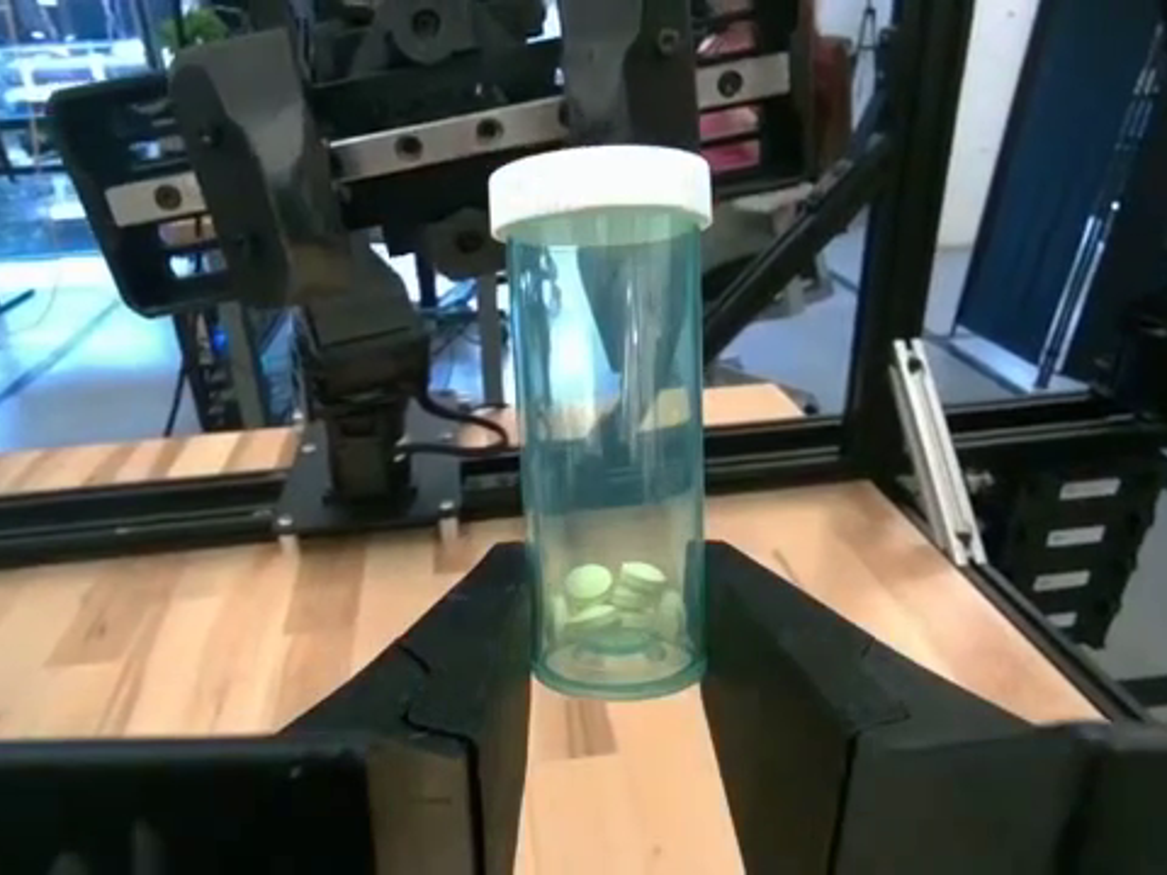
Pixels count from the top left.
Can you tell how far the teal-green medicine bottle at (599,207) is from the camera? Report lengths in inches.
3.5 in, roughly.
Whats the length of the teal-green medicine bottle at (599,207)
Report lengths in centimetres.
I'd say 6.6 cm.
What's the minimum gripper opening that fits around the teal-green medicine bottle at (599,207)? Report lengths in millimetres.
My estimate is 22 mm.
